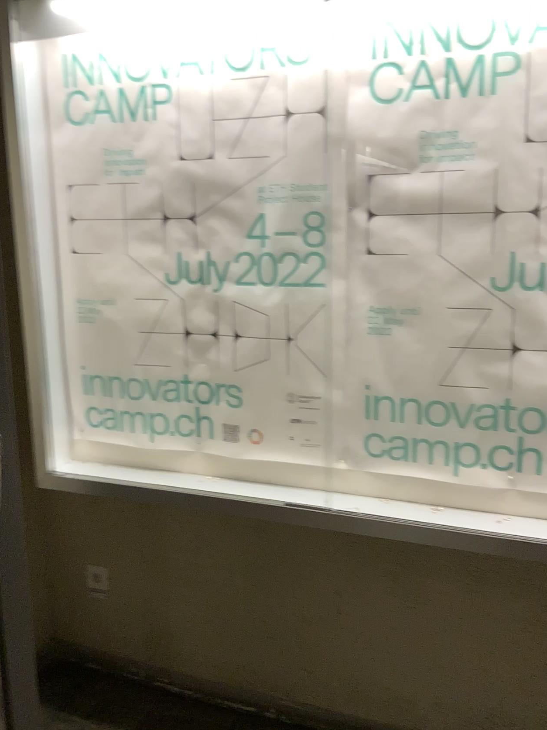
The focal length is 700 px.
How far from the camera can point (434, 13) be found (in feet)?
5.45

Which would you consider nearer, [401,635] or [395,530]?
[395,530]

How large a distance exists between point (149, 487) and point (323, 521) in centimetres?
54

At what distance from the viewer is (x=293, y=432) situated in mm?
2019

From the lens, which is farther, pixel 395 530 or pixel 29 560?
pixel 29 560

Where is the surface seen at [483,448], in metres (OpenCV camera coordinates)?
(0.55, 0.22, 1.83)

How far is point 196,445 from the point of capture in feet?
7.06

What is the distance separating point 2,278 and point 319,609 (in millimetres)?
1327

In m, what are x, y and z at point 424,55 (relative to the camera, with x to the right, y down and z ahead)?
(0.37, -0.76, 1.69)

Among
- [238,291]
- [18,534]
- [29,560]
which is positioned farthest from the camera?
[29,560]

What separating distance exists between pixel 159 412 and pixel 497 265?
1.08 m

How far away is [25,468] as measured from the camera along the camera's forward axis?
81.2 inches

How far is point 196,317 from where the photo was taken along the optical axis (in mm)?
2059

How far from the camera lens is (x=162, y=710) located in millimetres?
2305

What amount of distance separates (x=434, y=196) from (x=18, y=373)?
111 centimetres

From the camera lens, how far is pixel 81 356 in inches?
87.8

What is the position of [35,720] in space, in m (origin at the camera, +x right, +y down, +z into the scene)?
(-0.60, 0.89, 1.79)

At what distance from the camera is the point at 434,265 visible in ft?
5.84

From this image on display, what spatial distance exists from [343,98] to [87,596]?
72.6 inches

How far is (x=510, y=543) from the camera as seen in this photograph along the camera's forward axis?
1.84 metres

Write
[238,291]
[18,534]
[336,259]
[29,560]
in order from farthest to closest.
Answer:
[29,560], [238,291], [336,259], [18,534]

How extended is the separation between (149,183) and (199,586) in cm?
128
